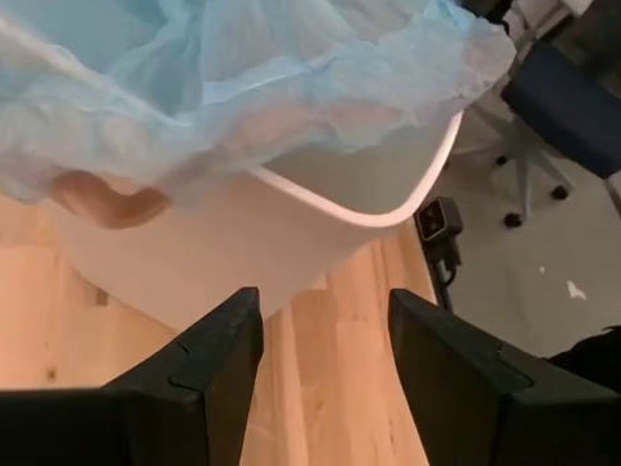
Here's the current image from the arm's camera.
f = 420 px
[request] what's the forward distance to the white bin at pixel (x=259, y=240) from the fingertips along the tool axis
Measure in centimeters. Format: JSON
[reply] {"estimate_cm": 7.6}
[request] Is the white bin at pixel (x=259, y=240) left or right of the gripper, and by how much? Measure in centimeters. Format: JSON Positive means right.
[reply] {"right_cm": -2.3}
